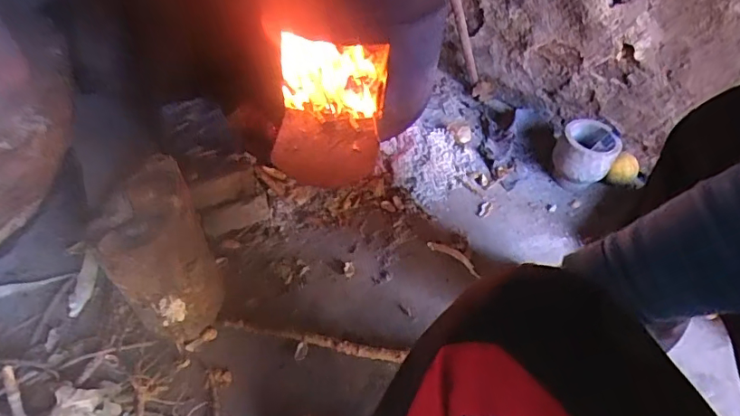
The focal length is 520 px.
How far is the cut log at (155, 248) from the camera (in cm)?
66.3
